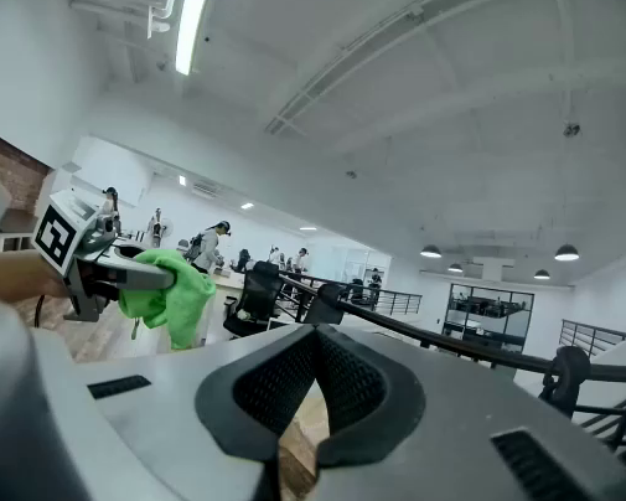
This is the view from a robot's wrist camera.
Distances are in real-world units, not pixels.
Q: Point (x=221, y=119) is how far from point (x=388, y=112)?
A: 9.2 ft.
Q: Please report the distance between the lens and point (x=215, y=118).
A: 8.5 ft.
Q: depth check: point (x=300, y=192) vs point (x=221, y=119), which is farther
A: Point (x=300, y=192).
Q: depth from camera for point (x=255, y=135)
A: 9.9 ft.
